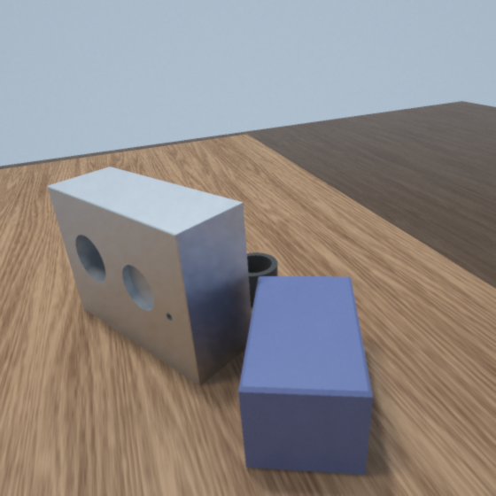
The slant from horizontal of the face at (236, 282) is 90°.
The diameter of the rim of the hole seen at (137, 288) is 3 centimetres.
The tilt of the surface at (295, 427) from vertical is 0°.
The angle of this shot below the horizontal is 28°.
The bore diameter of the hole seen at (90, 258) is 3 centimetres.
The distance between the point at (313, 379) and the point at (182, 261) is 7 centimetres.
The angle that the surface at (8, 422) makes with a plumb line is 90°.
